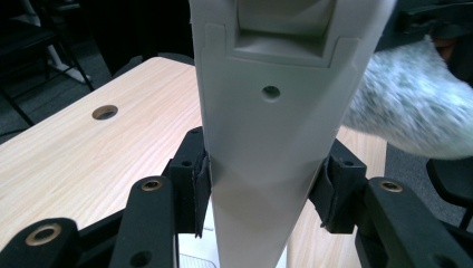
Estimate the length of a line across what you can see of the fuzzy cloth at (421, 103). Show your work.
True size ≈ 4.3 cm
Endpoints: (402, 149), (441, 59)
Size in the image = √((441 − 402)² + (149 − 59)²) = 98 px
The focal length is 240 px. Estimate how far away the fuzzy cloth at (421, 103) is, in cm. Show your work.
Distance = focal length × true size / size in the image = 240 × 4.3 / 98 = 10.5 cm
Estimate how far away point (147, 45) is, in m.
1.188
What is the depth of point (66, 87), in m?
1.650
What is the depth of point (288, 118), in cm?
7.1
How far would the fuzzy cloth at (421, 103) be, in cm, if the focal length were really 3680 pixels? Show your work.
Distance = focal length × true size / size in the image = 3680 × 4.3 / 98 = 161.5 cm
